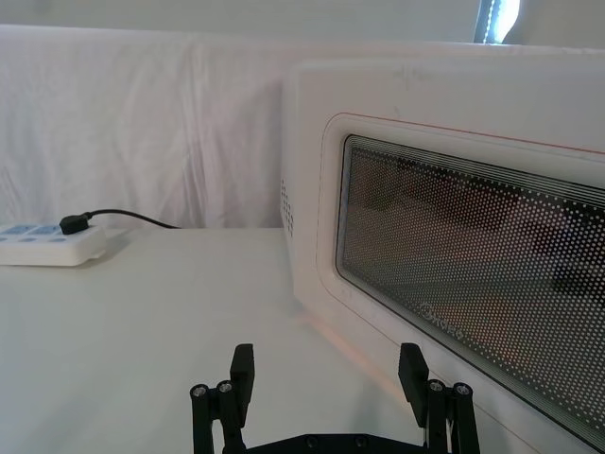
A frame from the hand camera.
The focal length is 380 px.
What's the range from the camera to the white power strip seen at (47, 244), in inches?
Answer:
18.5 in or so.
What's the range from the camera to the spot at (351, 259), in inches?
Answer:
12.6 in or so.
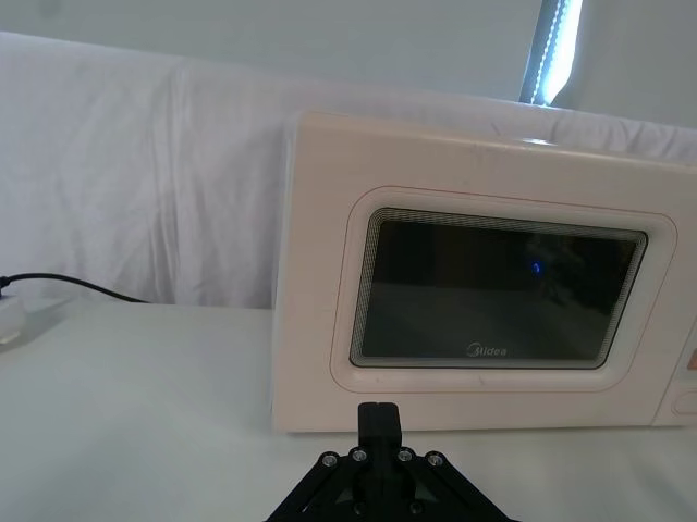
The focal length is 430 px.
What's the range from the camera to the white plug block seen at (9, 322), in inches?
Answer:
16.6 in or so.
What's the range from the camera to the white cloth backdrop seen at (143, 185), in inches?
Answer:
22.2 in or so.
